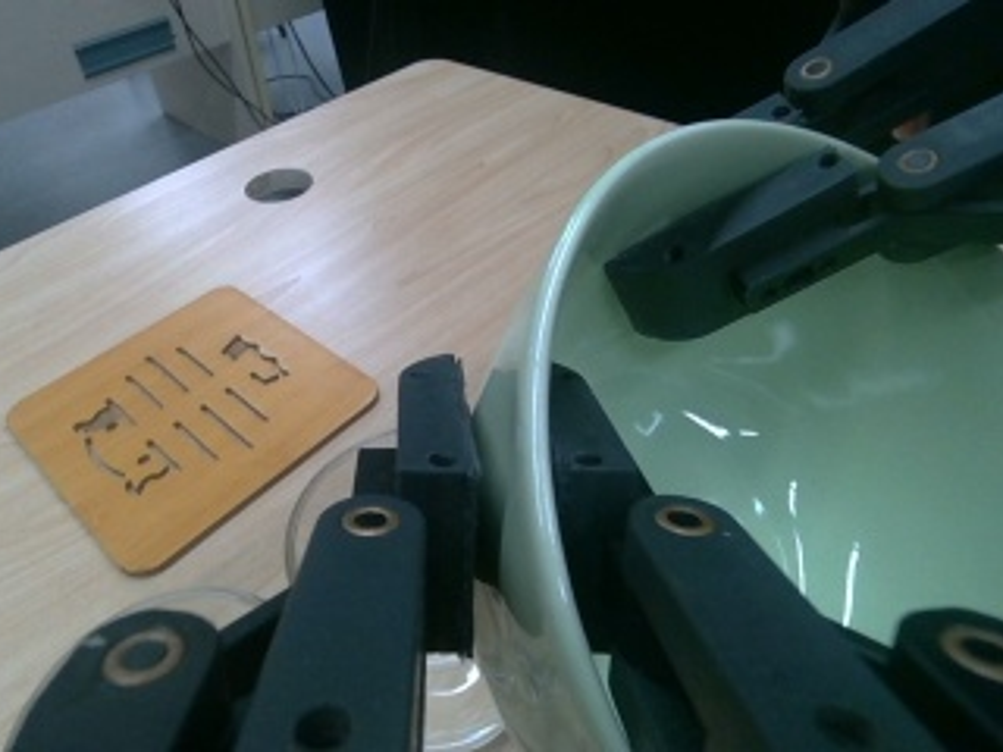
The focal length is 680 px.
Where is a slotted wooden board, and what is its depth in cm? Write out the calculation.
Pixel: (180, 421)
Edges: (69, 501), (292, 328)
Span in the image = sqrt((292 - 69)^2 + (501 - 328)^2) = 282 px
True span: about 13.8 cm
Distance from the camera = focal length * true span / span in the image = 680 * 13.8 / 282 = 33.3 cm
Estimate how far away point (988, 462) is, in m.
0.133
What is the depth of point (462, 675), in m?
0.230
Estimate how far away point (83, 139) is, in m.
1.967
